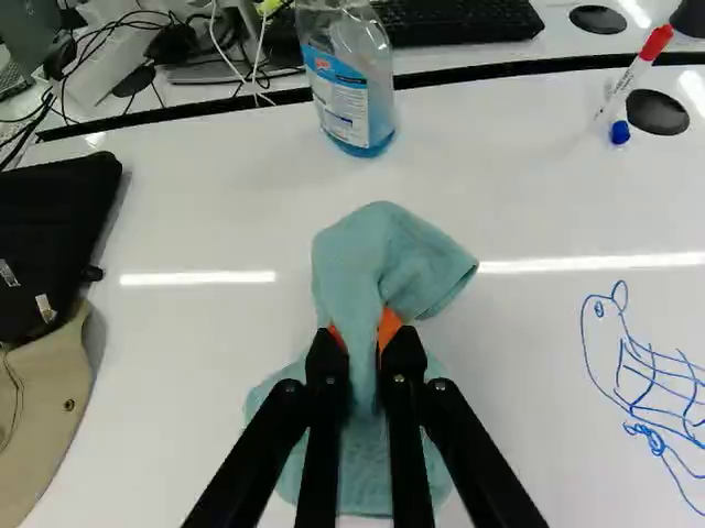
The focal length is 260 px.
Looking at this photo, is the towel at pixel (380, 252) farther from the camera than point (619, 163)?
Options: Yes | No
No

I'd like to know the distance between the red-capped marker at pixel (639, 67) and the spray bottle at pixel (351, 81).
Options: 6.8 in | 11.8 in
11.8 in

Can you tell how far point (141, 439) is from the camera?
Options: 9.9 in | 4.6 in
9.9 in

